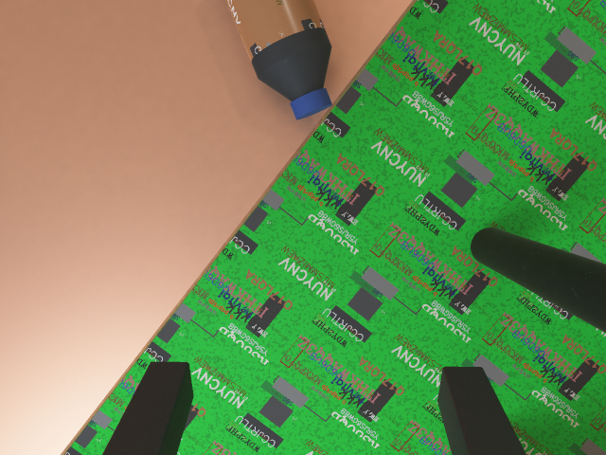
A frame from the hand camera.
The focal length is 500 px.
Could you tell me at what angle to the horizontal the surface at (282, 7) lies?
10 degrees.

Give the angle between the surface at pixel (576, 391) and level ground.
0 degrees.

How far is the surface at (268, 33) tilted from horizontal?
21 degrees.

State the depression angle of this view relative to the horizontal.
83 degrees.

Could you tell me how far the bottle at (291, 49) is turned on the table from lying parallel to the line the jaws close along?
67 degrees.

